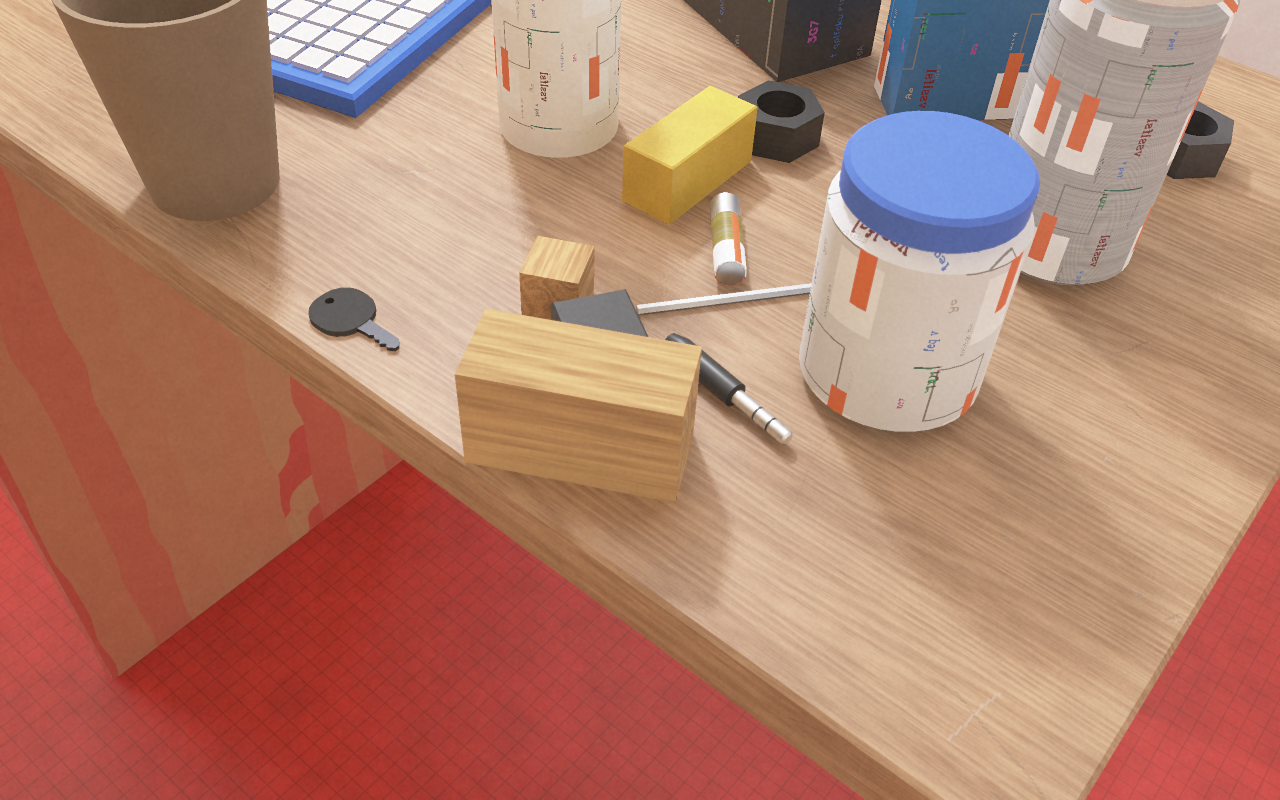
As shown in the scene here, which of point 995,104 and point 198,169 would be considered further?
point 995,104

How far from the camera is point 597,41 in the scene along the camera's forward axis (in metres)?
0.553

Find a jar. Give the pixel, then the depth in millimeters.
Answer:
(916, 268), 405 millimeters

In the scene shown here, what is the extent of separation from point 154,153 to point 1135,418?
0.429m

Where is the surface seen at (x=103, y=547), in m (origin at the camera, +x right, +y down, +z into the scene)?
(-0.566, 0.156, 1.251)

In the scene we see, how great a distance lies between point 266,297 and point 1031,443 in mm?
325

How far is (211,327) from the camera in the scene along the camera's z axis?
121.8 centimetres

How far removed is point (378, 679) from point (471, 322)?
0.972 metres

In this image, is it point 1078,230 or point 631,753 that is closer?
point 1078,230

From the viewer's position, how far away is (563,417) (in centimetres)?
42.2

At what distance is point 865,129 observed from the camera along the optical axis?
1.404 ft

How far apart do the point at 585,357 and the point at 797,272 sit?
14.9 cm

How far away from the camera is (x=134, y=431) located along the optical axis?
120.5cm

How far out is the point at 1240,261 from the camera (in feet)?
1.811

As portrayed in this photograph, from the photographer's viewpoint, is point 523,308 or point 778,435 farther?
point 523,308

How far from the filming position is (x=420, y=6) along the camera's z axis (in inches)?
25.82

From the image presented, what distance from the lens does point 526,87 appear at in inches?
22.27

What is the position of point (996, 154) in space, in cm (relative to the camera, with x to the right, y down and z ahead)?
(12.6, -8.7, 42.0)
